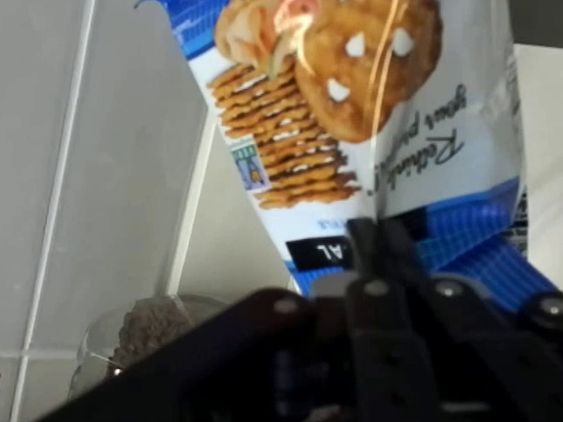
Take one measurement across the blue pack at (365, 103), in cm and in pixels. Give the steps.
Actual size ≈ 7.2 cm
Endpoints: (220, 124), (515, 82)
Apparent size = √((515 - 220)² + (124 - 82)²) = 298 px
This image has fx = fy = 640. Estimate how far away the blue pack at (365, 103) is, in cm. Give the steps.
Distance = focal length × actual size / apparent size = 640 × 7.2 / 298 = 15.5 cm
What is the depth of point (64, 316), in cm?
49.6
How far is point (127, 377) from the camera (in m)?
0.100
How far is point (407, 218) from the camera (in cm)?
15.9
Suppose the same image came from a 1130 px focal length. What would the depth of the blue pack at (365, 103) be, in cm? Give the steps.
Distance = focal length × actual size / apparent size = 1130 × 7.2 / 298 = 27.3 cm
